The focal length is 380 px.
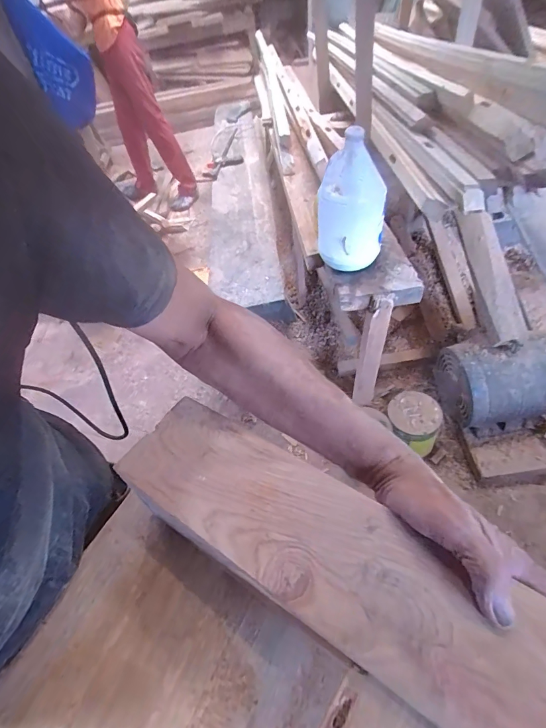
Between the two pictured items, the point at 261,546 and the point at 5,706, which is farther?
the point at 5,706

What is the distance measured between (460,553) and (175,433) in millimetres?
259

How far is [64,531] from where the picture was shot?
363mm

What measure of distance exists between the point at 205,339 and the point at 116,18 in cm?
240.5

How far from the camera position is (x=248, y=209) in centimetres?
169.6

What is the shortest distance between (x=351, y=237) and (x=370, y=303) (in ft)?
0.534

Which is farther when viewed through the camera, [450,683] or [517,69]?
[517,69]

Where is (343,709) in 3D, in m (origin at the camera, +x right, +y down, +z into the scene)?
(0.044, 0.214, 0.233)

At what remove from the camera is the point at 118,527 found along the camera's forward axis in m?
0.417

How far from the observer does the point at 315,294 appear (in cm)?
170.2

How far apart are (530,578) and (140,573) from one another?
1.128ft

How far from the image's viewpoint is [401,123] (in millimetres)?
1178

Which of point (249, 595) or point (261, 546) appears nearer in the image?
point (261, 546)

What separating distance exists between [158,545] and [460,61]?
1481 millimetres

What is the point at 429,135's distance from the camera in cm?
106.9

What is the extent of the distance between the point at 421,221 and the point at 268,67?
1.236 m

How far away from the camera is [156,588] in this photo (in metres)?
0.375

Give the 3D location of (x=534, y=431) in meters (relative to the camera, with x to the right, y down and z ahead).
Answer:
(0.795, 0.207, 1.145)

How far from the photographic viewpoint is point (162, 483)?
33.7 cm

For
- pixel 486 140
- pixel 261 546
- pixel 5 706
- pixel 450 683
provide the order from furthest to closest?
pixel 486 140, pixel 5 706, pixel 261 546, pixel 450 683

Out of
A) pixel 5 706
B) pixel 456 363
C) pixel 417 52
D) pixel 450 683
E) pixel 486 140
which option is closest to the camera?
pixel 450 683

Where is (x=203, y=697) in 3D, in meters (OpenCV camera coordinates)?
(-0.059, 0.280, 0.316)

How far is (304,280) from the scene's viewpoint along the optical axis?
1.723 m
